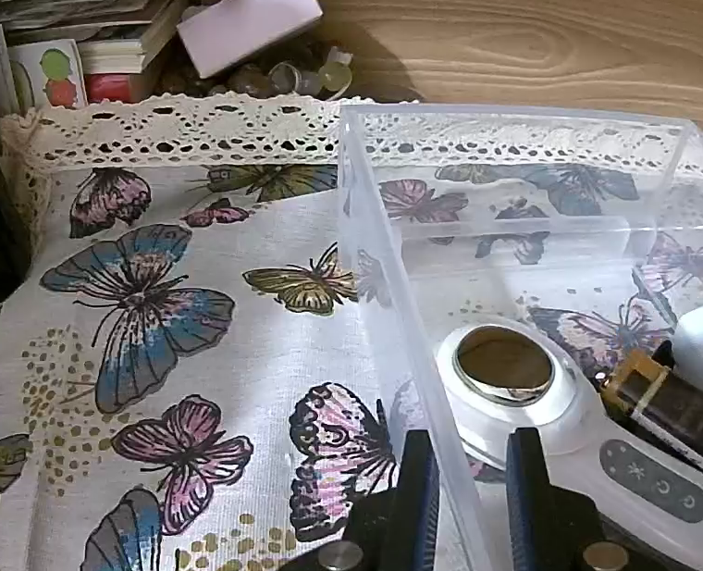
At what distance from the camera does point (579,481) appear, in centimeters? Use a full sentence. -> From the viewpoint of this photo, point (579,481) is 15 cm away.
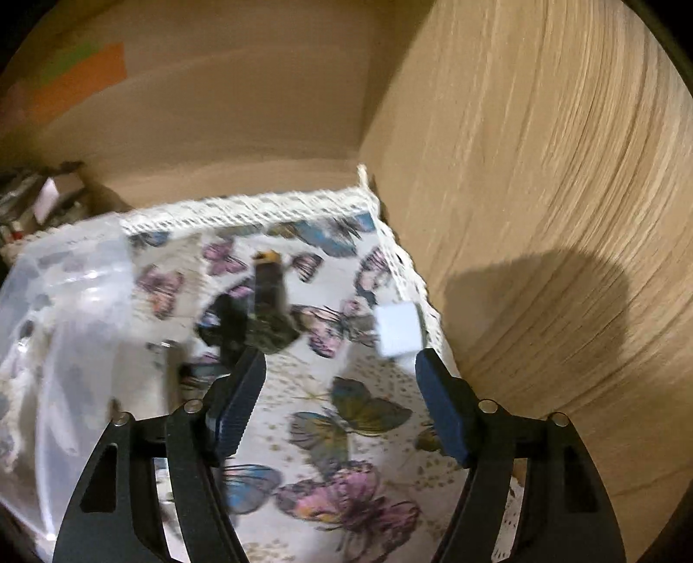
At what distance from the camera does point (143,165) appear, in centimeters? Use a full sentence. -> From the viewpoint of this photo, point (143,165) is 27 cm away.
